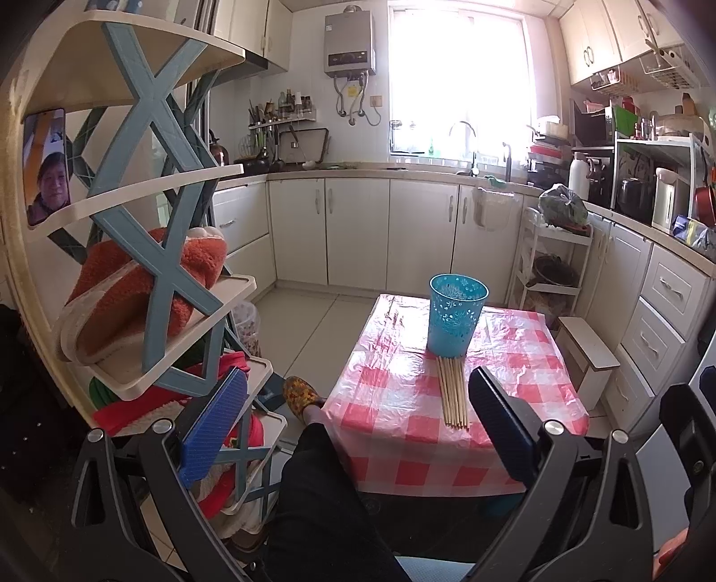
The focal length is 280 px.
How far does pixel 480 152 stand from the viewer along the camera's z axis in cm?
167.2

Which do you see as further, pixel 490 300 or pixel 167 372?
pixel 490 300

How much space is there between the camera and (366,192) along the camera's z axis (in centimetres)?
146.3

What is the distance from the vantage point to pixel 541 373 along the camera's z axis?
0.512m

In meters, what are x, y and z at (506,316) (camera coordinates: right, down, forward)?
(0.456, 0.078, 0.742)

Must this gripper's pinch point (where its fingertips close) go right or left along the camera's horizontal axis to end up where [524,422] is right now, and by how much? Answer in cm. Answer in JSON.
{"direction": "right", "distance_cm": 5.5}

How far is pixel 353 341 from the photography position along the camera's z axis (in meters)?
1.391

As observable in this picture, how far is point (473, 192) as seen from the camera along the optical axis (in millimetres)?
1298

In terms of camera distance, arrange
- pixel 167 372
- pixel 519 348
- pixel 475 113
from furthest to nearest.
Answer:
pixel 475 113
pixel 519 348
pixel 167 372

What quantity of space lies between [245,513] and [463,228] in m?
1.529

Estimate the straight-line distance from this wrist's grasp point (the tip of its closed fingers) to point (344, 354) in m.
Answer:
1.200

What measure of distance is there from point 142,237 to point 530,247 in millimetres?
1500

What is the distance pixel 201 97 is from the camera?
279mm

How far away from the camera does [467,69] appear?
1436mm

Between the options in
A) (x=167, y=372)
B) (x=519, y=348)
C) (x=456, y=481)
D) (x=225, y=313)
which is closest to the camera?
(x=167, y=372)

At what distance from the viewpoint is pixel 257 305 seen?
1675mm

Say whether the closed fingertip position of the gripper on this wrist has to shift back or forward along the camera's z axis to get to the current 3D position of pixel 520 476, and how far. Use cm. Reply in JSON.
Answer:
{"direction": "back", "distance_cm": 7.0}

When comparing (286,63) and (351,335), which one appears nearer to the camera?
(351,335)

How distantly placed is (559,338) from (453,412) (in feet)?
3.101

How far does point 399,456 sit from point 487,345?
36.7 cm

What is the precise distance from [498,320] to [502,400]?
73.7cm

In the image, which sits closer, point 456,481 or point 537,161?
point 456,481

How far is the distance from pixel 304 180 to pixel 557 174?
1650mm

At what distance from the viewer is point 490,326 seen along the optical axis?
2.318 feet

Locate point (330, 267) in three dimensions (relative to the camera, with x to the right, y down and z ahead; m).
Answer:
(-0.160, -0.144, 1.726)

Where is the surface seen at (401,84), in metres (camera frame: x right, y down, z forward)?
(0.336, -1.529, 1.608)

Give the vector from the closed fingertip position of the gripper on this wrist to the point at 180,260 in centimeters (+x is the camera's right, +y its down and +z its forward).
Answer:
(-17.7, -6.5, 10.5)
